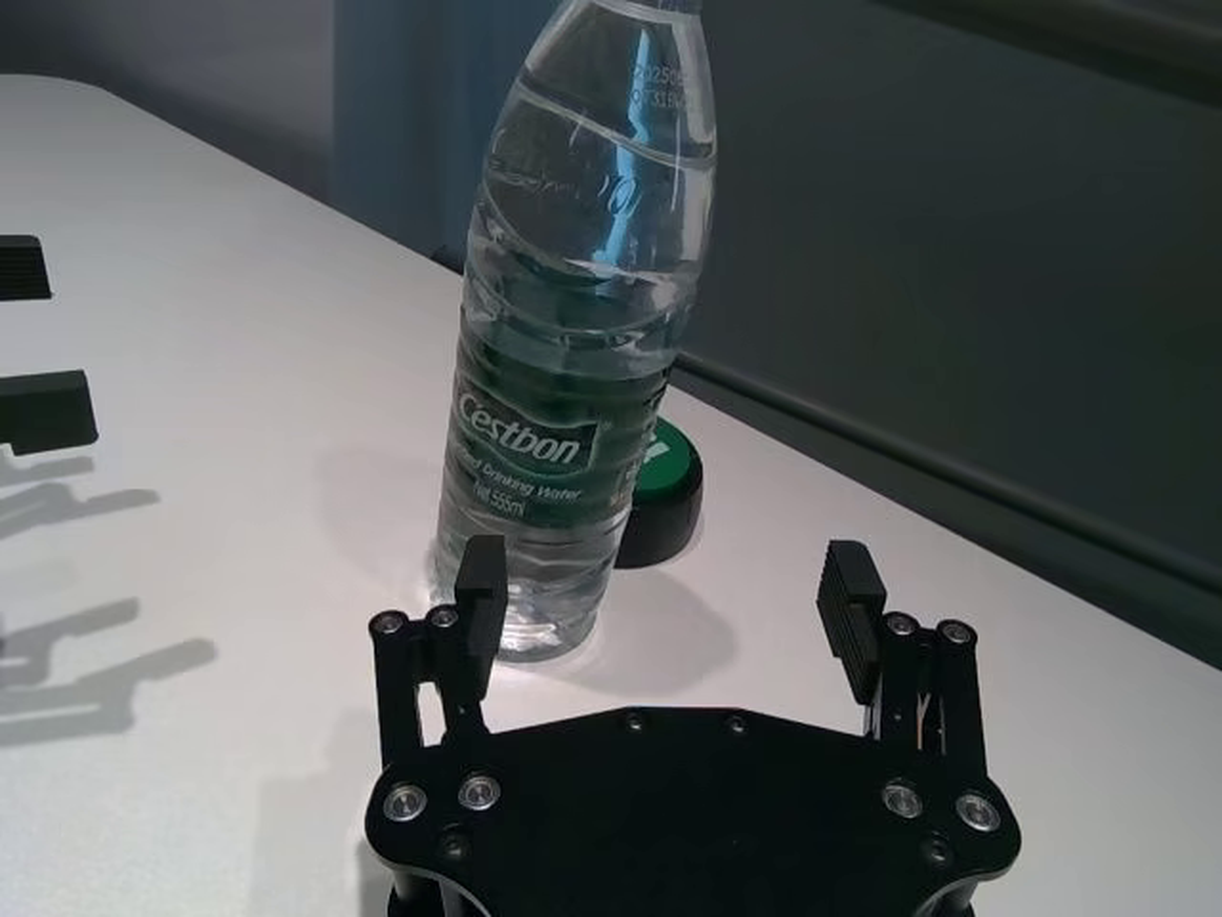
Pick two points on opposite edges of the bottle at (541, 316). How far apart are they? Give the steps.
Physical size ~ 5.7 cm
Endpoints: (464, 300), (677, 345)
Apparent size = sqrt((677 - 464)**2 + (345 - 300)**2) = 218 px
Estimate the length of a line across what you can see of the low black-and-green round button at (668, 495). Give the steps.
Physical size ~ 6.2 cm
Endpoints: (651, 564), (683, 436)
Apparent size = sqrt((683 - 651)**2 + (564 - 436)**2) = 132 px
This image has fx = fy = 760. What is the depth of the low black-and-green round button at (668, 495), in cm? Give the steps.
Distance = focal length * physical size / apparent size = 760 * 6.2 / 132 = 35.7 cm
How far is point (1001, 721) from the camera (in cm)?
30.7
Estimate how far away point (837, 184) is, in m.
0.561
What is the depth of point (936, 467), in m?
0.654
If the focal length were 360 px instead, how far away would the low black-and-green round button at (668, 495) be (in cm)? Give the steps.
Distance = focal length * physical size / apparent size = 360 * 6.2 / 132 = 16.9 cm
